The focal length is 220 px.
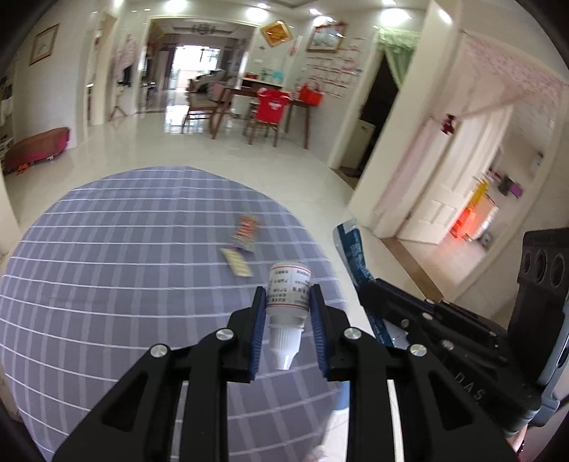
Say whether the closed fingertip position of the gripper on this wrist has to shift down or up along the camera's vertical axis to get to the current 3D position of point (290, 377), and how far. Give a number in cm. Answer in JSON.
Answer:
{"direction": "down", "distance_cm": 9.8}

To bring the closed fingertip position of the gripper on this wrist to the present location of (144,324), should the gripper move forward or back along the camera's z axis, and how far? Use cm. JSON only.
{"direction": "forward", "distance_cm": 5.0}

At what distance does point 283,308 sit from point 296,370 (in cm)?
11.4

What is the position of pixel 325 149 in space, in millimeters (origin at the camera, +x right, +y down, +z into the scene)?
(541, -1200, 2802)

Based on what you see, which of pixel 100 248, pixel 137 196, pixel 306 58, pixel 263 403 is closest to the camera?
pixel 263 403

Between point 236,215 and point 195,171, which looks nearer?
point 236,215

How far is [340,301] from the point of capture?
28.4 centimetres

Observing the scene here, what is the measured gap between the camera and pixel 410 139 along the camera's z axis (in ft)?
4.356

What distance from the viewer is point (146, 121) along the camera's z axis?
268.9 cm

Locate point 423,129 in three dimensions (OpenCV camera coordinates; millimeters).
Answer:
(1011, -791, 1235)

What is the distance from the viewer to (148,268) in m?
0.237

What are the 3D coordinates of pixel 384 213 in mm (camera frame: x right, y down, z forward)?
(825, -200, 1708)

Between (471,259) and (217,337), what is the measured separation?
338.4 centimetres

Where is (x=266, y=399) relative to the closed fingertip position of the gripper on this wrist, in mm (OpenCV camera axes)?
(-17, 110, 24)

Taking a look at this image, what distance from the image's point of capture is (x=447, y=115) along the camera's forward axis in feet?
3.352

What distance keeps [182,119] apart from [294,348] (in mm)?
3878

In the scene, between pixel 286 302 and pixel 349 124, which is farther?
pixel 349 124

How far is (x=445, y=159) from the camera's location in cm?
135.0

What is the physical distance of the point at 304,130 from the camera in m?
3.028

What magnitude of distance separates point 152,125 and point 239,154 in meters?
1.692

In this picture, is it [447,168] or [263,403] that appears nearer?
[263,403]

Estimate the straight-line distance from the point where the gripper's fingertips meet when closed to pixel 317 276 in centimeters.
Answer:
18.5

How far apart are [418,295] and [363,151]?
7.229 ft

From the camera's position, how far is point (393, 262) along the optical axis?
5.307ft

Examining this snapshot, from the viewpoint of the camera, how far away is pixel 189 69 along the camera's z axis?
11.273ft

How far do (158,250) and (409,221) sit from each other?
200.1 cm

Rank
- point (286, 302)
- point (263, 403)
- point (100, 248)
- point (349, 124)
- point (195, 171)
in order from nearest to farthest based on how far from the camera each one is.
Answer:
point (286, 302) → point (263, 403) → point (100, 248) → point (195, 171) → point (349, 124)
